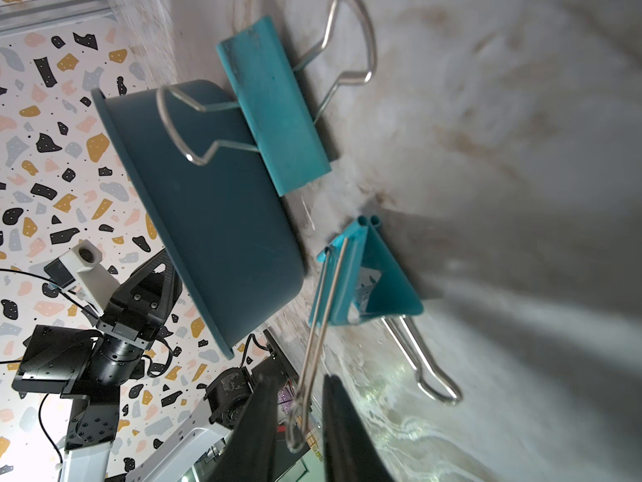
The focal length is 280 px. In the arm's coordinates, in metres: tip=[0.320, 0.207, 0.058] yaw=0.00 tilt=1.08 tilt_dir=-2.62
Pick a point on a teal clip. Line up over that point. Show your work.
Teal clip: pixel (375, 277)
Going straight down, the gripper lands at: (398, 320)
Gap right in the image ≈ -0.011 m
Gap up in the image ≈ 0.024 m
Image right, in the arm's axes = (cos(yaw), sin(yaw)) = (cos(0.00), sin(0.00)) = (1.000, 0.000)
Image up, in the arm's axes = (-sin(yaw), cos(yaw)) = (0.000, 1.000)
Move = gap right * image right + gap up * image up = -0.011 * (1.000, 0.000) + 0.024 * (0.000, 1.000) = (-0.011, 0.024) m
Target = tip + move = (0.320, 0.207) + (-0.011, 0.024) = (0.309, 0.231) m
Length of the move = sqrt((-0.011)^2 + 0.024^2) = 0.026 m
Lined up before moving (within 0.02 m)? 0.026 >= 0.02, so no
